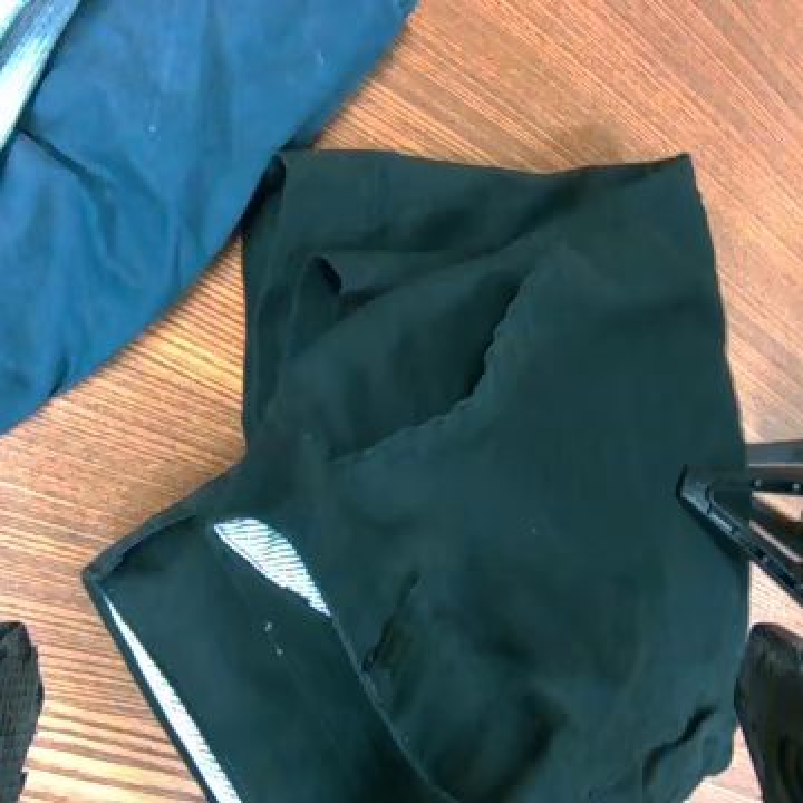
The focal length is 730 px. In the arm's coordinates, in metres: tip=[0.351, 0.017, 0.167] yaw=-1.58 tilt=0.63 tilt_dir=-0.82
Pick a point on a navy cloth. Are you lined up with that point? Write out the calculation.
Navy cloth: at (186, 85)
Going straight down, the gripper lands at: (153, 479)
Offset right in the picture ≈ 0.007 m
Offset up in the picture ≈ 0.131 m
Picture right, in the arm's axes = (cos(yaw), sin(yaw)) = (cos(-1.58), sin(-1.58)) = (-0.009, -1.000)
Picture up, in the arm's axes = (-sin(yaw), cos(yaw)) = (1.000, -0.009)
Move = offset right × picture right + offset up × picture up = 0.007 × (-0.009, -1.000) + 0.131 × (1.000, -0.009) = (0.131, -0.008) m
New position = tip + move = (0.351, 0.017) + (0.131, -0.008) = (0.482, 0.009) m
Distance to move = √(0.131² + (-0.008)²) = 0.131 m
Lined up (within 0.02 m)? 0.131 ≥ 0.02, so no
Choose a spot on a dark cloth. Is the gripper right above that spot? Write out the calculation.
Dark cloth: at (460, 398)
Going straight down, the gripper lands at: (153, 479)
Offset right in the picture ≈ 0.109 m
Offset up in the picture ≈ 0.029 m
Picture right, in the arm's axes = (cos(yaw), sin(yaw)) = (cos(-1.58), sin(-1.58)) = (-0.009, -1.000)
Picture up, in the arm's axes = (-sin(yaw), cos(yaw)) = (1.000, -0.009)
Move = offset right × picture right + offset up × picture up = 0.109 × (-0.009, -1.000) + 0.029 × (1.000, -0.009) = (0.028, -0.109) m
New position = tip + move = (0.351, 0.017) + (0.028, -0.109) = (0.379, -0.092) m
Distance to move = √(0.028² + (-0.109)²) = 0.113 m
Lined up (within 0.02 m)? 0.113 ≥ 0.02, so no
